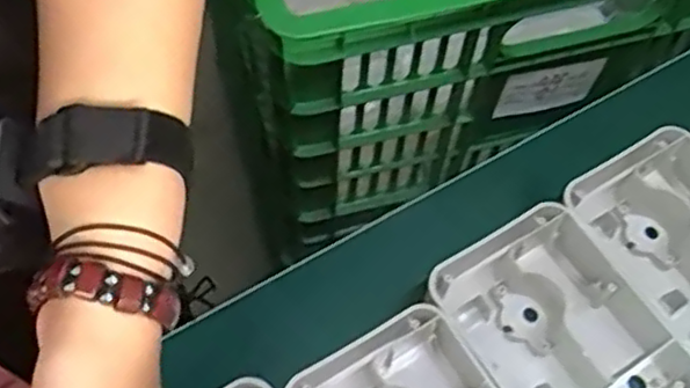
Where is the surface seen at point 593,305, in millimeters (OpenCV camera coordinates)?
(146, 65, 452)

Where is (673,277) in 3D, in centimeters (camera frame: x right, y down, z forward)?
(19.8, 5.0, 46.3)

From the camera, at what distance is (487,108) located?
2.074 ft

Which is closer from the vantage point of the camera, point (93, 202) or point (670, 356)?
point (93, 202)

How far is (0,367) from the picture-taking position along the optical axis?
471 millimetres

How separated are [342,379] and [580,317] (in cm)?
14.7

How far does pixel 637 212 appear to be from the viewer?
0.477 meters

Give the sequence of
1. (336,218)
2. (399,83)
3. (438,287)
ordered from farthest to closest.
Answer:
(336,218), (399,83), (438,287)

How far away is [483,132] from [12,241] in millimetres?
443

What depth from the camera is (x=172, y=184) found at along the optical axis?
29.1cm

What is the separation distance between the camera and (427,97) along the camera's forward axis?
590 mm

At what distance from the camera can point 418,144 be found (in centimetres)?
66.0

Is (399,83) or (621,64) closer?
(399,83)

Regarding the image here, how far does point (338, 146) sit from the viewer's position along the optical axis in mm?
601

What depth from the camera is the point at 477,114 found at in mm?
634

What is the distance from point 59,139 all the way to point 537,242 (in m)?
0.296

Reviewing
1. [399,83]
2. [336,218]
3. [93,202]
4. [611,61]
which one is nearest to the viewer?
[93,202]

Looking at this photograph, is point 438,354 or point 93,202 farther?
point 438,354

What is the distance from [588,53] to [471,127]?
11.4 cm

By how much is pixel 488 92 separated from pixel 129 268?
40.9 cm

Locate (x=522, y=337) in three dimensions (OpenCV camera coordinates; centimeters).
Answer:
(10.2, 8.2, 44.1)

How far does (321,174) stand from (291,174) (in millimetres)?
28

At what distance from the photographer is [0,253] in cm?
30.6
